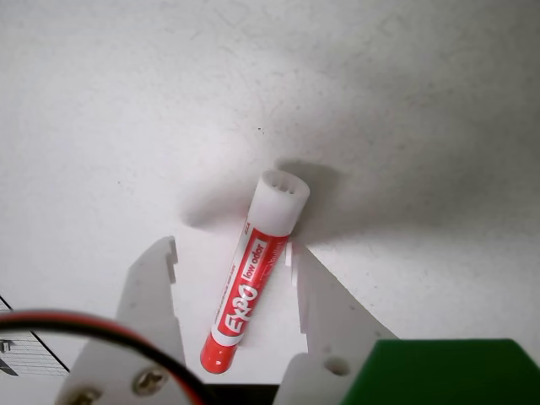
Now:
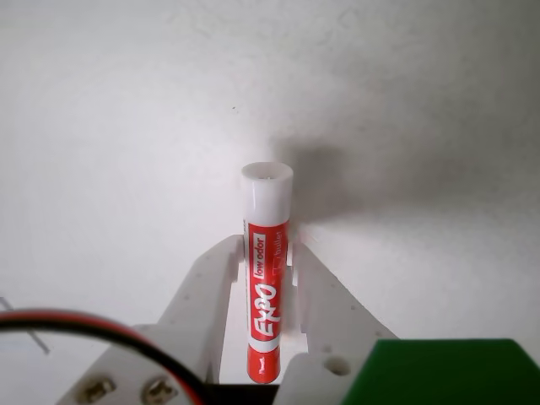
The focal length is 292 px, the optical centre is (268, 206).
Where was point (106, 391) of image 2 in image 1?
on the gripper
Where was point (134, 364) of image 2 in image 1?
on the gripper
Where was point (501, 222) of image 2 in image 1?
out of view
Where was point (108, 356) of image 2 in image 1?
on the gripper
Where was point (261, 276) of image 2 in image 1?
moved
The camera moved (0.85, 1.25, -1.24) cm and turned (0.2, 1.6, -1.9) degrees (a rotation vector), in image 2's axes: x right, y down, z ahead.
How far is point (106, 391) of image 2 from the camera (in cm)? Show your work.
In image 1: it moves with the camera, so can't triangulate
Estimated depth: about 6.2 cm
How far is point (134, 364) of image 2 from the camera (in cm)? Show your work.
In image 1: it moves with the camera, so can't triangulate
Estimated depth: about 6.8 cm
